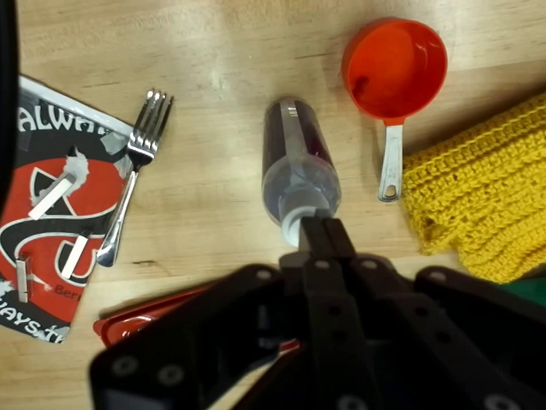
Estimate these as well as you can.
Q: From this vantage point, how far off is the printed sheet?
A: approx. 395 mm
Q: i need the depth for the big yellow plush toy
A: not visible
